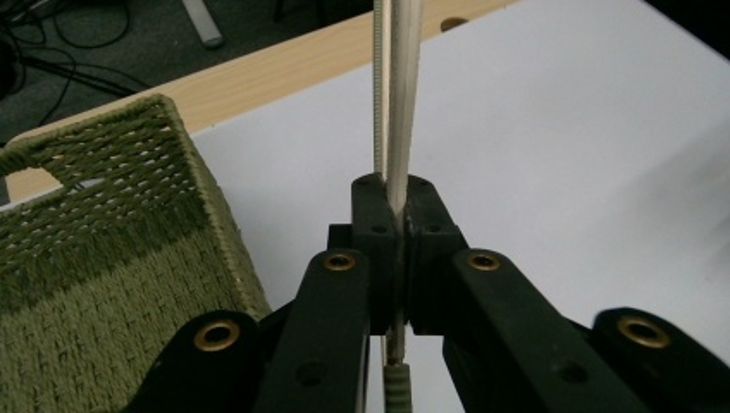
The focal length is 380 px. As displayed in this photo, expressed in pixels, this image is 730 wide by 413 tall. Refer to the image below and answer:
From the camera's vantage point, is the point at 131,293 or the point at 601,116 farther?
the point at 601,116

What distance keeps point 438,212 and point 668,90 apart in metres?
0.521

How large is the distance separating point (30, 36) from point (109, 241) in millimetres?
1542

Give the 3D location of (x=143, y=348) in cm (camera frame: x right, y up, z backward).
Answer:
(-16.9, -10.8, -28.2)

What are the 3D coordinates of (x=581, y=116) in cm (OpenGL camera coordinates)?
(24.5, 10.3, -42.2)

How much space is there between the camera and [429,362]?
0.294m

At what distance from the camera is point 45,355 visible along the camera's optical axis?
0.278 m

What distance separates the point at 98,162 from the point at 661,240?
48.7 cm

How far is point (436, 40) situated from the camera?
46.6 centimetres

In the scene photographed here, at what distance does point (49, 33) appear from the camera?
1.339 metres

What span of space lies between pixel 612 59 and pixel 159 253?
1.837 feet

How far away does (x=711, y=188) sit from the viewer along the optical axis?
386 millimetres

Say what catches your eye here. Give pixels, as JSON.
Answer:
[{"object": "hanger", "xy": [396, 104]}]

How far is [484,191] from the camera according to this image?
0.369m

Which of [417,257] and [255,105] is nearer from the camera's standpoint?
[417,257]

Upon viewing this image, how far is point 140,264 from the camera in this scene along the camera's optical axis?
1.024ft

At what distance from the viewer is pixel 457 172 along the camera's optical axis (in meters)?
0.377

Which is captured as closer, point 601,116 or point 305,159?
point 305,159
